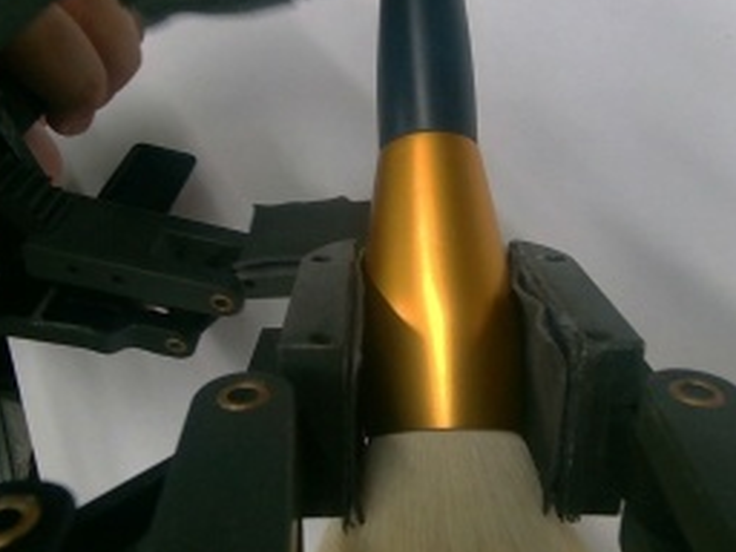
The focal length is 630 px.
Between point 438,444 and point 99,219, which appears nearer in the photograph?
point 438,444

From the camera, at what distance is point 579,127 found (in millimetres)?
168

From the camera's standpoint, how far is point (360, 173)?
0.198 metres

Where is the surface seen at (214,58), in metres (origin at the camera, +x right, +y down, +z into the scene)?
(-0.063, -0.089, 0.253)

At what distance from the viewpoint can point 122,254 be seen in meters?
0.141

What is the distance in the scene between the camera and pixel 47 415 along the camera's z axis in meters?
0.229

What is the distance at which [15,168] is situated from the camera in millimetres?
143

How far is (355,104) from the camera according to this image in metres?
0.209

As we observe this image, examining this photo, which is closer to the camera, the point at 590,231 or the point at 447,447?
the point at 447,447

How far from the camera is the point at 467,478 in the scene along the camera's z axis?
2.71 inches

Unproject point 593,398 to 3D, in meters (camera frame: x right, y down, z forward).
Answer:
(0.024, 0.013, 0.065)

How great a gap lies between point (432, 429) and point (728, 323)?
0.310 ft

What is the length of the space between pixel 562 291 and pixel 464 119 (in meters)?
0.029

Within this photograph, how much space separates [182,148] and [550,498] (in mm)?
210

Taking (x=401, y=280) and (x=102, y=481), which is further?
(x=102, y=481)

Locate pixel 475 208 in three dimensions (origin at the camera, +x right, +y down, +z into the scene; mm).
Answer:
(14, -9, 83)

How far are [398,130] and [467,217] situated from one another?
17 mm

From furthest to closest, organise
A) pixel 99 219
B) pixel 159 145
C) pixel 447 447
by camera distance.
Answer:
pixel 159 145, pixel 99 219, pixel 447 447

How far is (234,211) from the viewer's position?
218mm

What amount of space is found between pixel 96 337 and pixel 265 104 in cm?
11.3

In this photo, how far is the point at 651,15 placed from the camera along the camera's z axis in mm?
167

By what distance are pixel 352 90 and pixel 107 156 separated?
11.7 centimetres

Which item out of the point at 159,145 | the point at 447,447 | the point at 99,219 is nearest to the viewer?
the point at 447,447
